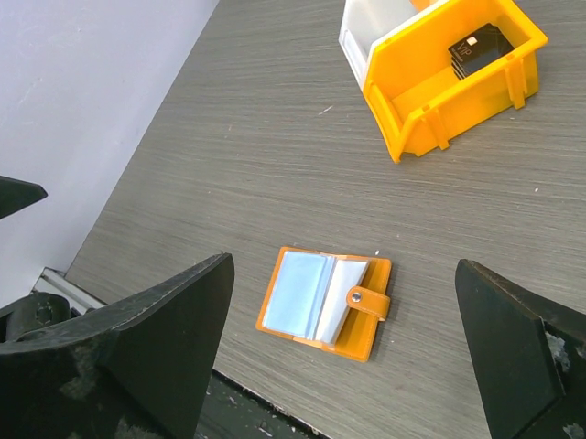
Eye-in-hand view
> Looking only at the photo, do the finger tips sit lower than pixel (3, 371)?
no
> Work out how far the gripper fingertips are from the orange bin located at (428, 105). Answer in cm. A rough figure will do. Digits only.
28
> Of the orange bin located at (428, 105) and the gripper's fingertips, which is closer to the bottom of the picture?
the gripper's fingertips
